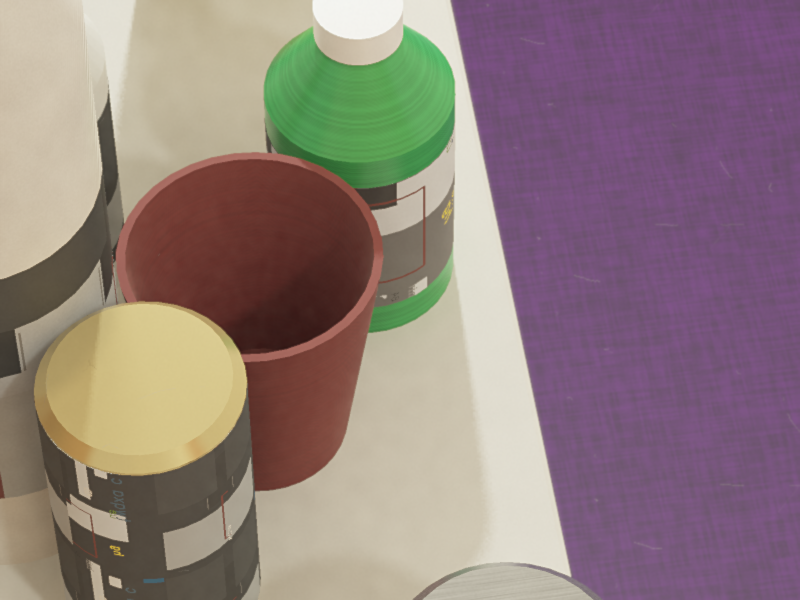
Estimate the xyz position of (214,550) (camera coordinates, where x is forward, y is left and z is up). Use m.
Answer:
(1.044, 0.059, -0.080)

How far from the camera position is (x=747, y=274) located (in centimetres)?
217.8

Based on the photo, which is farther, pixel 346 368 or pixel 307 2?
pixel 307 2

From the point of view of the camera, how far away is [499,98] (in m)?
2.27

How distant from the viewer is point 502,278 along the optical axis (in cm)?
119.1

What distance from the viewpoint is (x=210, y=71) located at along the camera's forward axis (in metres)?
1.25

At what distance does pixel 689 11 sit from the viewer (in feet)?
7.62

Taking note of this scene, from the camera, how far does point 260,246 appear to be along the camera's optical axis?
1133 mm

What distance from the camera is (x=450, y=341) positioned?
3.851 ft

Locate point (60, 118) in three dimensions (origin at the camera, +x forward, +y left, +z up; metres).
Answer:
(0.964, 0.100, 0.053)

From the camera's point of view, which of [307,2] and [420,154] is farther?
[307,2]

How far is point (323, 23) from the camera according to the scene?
108.2 cm

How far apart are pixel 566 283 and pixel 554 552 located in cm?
106.1

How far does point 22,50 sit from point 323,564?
255 millimetres

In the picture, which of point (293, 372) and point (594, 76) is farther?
point (594, 76)

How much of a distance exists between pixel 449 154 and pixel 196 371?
0.16m

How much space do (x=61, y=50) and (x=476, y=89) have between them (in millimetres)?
1342

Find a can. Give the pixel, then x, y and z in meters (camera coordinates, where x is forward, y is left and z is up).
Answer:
[149, 457], at (0.996, 0.076, -0.048)
